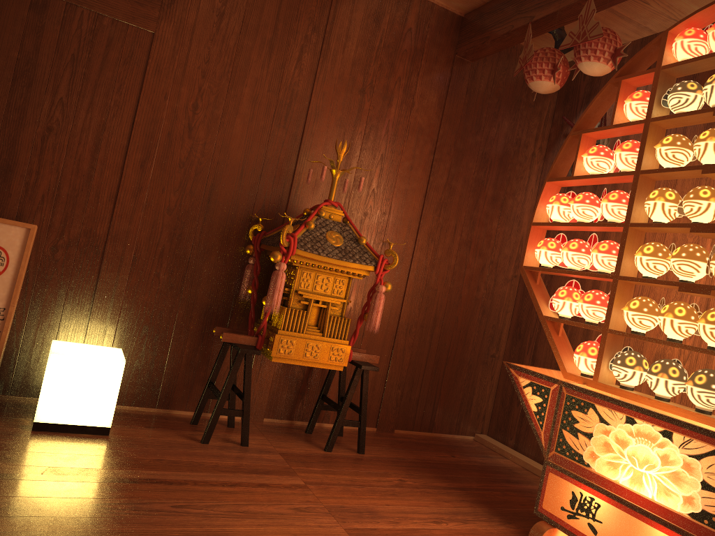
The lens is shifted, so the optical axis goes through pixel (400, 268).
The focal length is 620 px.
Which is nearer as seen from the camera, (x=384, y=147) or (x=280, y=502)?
(x=280, y=502)

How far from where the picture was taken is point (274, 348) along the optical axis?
2.80 m

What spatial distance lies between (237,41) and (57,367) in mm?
1757

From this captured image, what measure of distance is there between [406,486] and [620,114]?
1895mm

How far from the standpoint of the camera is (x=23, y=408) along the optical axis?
2.67 meters

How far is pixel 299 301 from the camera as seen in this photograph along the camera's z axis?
2891mm

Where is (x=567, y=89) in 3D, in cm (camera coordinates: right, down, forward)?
(108, -116, 401)

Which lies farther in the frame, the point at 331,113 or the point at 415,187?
the point at 415,187

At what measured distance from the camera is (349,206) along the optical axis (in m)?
3.45

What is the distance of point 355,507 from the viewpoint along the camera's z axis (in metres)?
2.35

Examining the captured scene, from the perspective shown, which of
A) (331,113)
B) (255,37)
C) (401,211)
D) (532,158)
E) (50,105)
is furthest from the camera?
(532,158)

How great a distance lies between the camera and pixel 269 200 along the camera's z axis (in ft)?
10.6

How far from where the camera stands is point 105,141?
287cm

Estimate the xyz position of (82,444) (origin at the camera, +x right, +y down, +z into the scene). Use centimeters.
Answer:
(-124, 68, 240)

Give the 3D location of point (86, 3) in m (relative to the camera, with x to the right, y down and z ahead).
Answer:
(-1.42, -1.19, 2.79)

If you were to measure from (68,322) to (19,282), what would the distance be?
0.30 metres

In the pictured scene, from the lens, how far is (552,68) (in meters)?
2.79

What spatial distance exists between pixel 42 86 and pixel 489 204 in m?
2.47

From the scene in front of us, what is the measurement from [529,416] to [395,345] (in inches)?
46.8

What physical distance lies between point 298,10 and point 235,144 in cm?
79

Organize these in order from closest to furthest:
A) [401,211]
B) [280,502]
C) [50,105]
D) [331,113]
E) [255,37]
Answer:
[280,502] < [50,105] < [255,37] < [331,113] < [401,211]

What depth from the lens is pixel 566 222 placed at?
3022 millimetres

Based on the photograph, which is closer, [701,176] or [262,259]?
[701,176]
